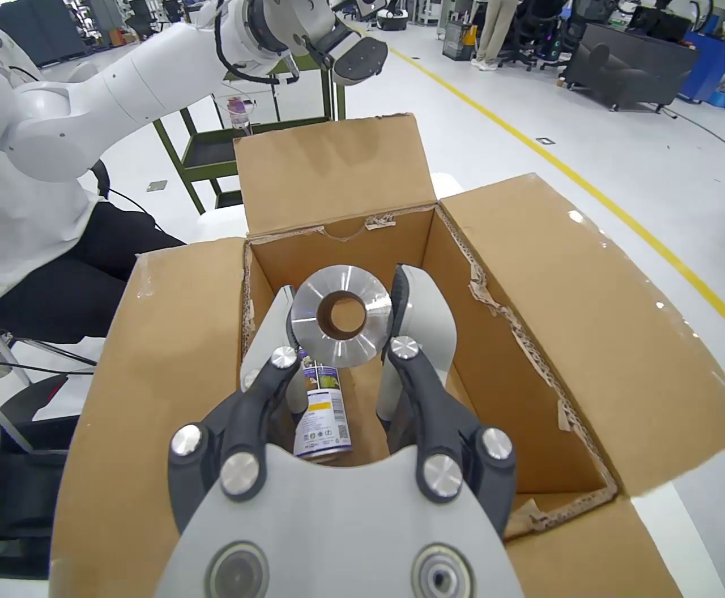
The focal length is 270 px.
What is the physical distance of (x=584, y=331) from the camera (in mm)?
197

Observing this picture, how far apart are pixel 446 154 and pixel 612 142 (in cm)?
152.4

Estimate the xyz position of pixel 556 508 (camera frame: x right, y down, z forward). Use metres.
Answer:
(0.129, 0.136, 0.152)

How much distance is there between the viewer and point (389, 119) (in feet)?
1.056

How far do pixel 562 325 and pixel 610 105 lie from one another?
13.486ft

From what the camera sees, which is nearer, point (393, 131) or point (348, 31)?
point (348, 31)

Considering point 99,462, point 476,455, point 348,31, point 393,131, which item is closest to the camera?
point 476,455

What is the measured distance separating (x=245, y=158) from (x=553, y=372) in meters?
0.363

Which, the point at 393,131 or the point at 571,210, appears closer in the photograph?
the point at 571,210

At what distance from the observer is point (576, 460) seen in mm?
170

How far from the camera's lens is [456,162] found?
186.2 centimetres

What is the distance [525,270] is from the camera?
23.8cm

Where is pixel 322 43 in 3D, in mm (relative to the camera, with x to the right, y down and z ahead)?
(-27, -248, 259)

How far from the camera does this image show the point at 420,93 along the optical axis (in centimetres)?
265.5

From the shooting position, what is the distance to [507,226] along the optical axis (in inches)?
10.68

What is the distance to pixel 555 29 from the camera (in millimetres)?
2890

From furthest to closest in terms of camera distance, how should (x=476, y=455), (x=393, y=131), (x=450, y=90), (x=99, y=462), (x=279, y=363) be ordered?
(x=450, y=90) → (x=393, y=131) → (x=99, y=462) → (x=279, y=363) → (x=476, y=455)

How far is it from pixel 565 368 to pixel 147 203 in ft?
7.023

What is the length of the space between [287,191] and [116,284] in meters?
0.619

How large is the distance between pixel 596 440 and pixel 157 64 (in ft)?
1.905

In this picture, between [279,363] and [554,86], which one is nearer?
[279,363]

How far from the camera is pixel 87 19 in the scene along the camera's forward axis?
3.210 metres

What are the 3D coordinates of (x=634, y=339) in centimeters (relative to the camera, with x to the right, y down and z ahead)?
(21.6, 3.8, 18.5)
